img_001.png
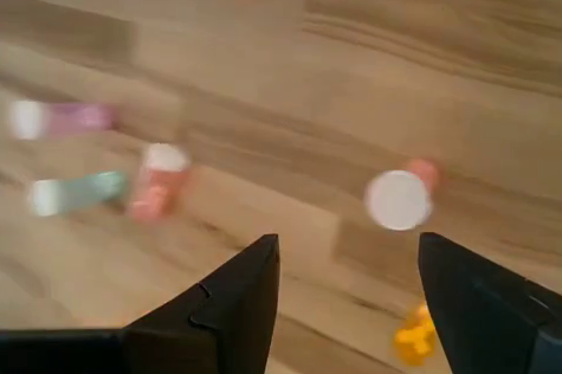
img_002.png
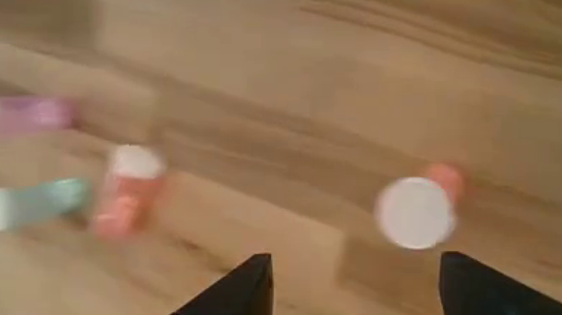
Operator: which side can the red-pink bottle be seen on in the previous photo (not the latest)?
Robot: right
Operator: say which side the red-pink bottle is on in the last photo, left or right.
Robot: right
